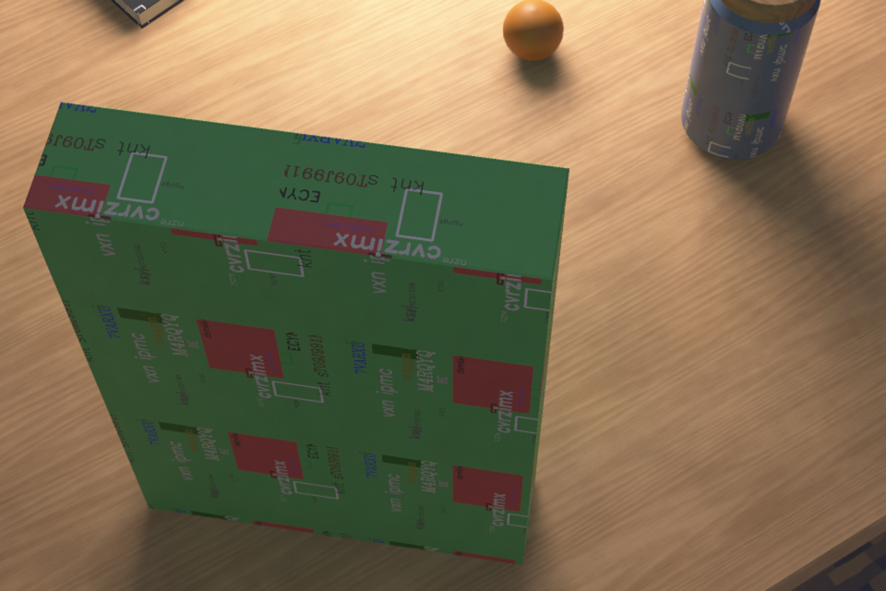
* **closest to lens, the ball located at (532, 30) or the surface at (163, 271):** the surface at (163, 271)
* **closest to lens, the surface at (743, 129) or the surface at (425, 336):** the surface at (425, 336)
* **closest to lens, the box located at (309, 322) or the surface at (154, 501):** the box located at (309, 322)
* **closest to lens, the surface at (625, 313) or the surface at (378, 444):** the surface at (378, 444)
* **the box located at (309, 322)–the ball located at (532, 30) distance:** 0.41 meters
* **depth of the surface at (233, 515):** 0.87 meters
